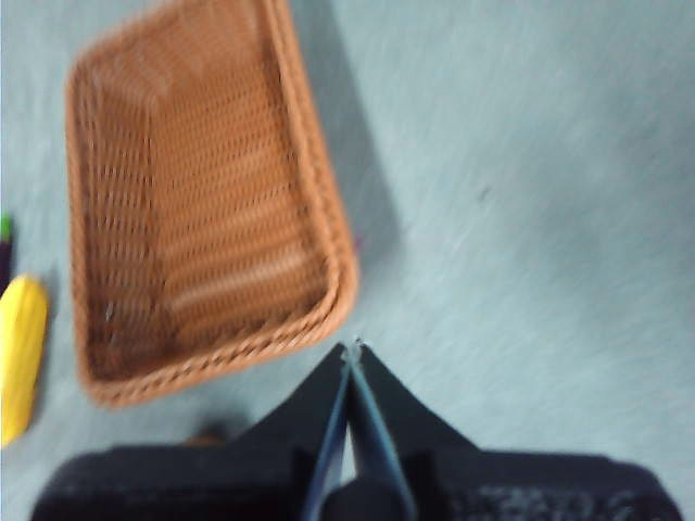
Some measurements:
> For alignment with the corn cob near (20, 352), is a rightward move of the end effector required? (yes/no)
no
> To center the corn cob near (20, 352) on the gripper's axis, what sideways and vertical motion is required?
left: 25.9 cm; down: 13.2 cm
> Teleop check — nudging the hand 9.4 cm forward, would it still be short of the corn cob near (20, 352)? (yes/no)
yes
